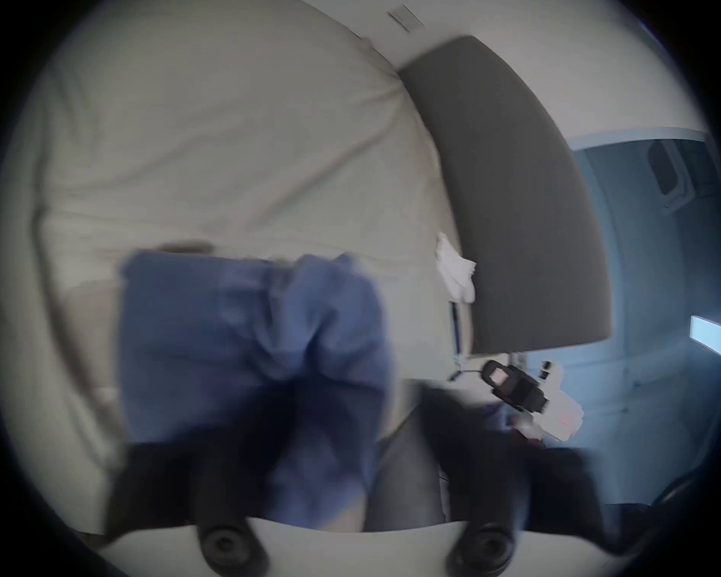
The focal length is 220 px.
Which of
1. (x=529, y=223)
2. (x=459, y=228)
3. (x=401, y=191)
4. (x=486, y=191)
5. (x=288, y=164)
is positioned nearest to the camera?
(x=288, y=164)

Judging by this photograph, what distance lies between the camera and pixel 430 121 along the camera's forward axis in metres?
0.691

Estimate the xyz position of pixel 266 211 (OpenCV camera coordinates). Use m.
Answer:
(-0.096, -0.079, 0.200)

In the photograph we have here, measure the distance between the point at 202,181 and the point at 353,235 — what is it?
0.643 feet

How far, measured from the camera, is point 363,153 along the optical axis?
0.340 meters

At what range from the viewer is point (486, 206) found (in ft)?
1.940

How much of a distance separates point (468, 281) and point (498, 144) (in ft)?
1.586

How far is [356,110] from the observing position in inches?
13.75

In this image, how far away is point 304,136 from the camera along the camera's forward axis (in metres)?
0.246

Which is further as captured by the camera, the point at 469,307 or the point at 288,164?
the point at 469,307

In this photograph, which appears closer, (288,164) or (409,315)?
(288,164)

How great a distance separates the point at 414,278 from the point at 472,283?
14.42 inches

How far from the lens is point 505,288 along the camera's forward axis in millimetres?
571

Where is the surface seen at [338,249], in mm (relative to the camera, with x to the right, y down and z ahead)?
(-28, -49, 265)

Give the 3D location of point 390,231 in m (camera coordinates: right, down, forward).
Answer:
(0.051, -0.096, 0.357)

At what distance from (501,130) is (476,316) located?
2.139ft

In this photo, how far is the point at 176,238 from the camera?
0.133 m

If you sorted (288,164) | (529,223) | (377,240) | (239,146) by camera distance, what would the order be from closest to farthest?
(239,146) → (288,164) → (377,240) → (529,223)

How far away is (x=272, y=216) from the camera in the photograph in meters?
0.205

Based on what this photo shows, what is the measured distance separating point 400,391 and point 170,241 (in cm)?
35.8

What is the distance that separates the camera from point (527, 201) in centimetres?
49.2

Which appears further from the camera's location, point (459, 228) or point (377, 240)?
point (459, 228)

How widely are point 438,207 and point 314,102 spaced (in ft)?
1.371
